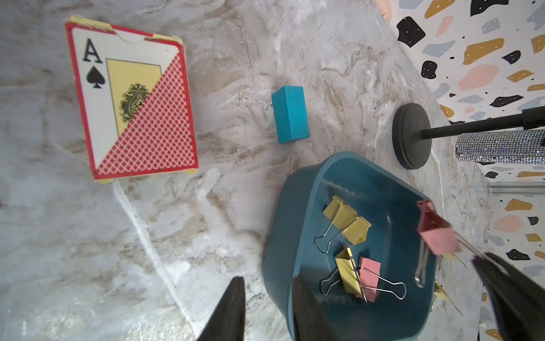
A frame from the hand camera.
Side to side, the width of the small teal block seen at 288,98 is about 3.4 centimeters.
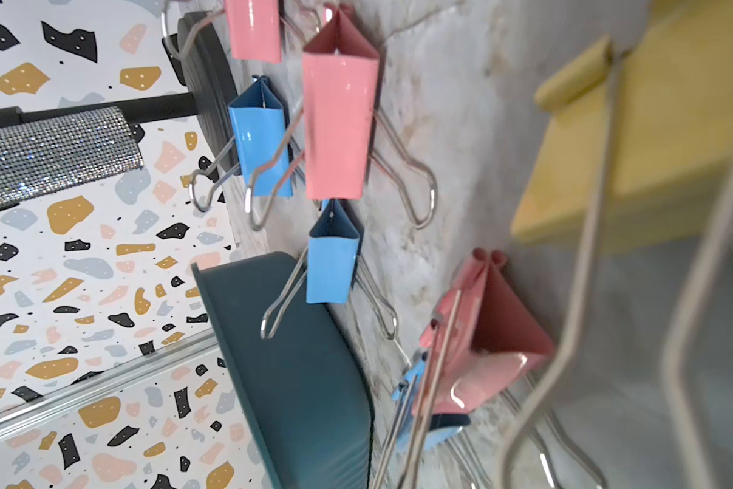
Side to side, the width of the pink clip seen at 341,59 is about 2.0 centimeters.
